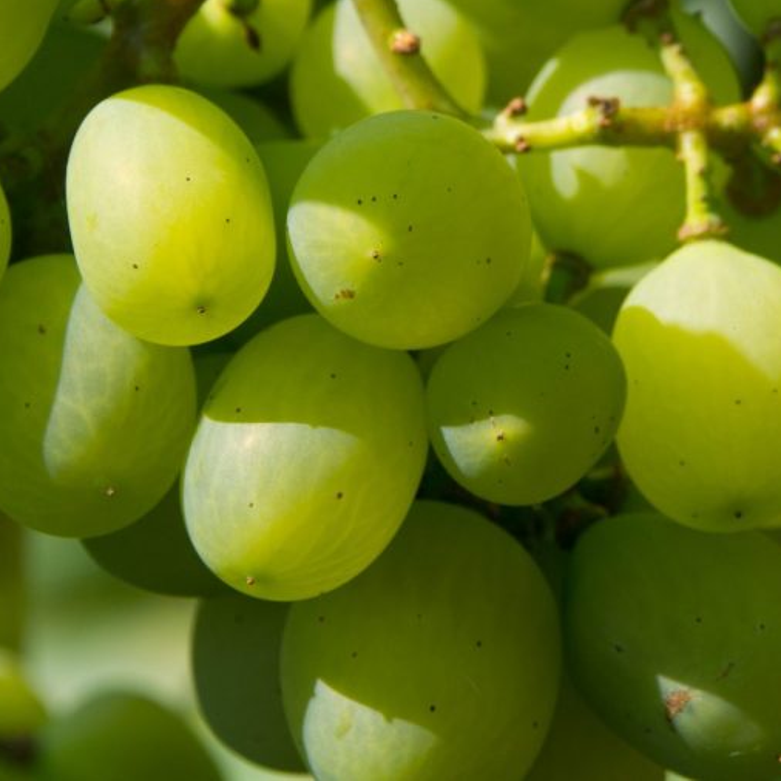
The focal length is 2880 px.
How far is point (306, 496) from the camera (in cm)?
19.1
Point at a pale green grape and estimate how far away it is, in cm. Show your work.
Location: (723, 389)
Edge pixels: (715, 241), (733, 530)
Size in pixels = sqrt((733 - 715)^2 + (530 - 241)^2) = 290 px
True size ≈ 2.0 cm
Distance = focal length * true size / size in pixels = 2880 * 2.0 / 290 = 19.9 cm
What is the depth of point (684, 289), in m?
0.200
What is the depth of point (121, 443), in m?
0.195
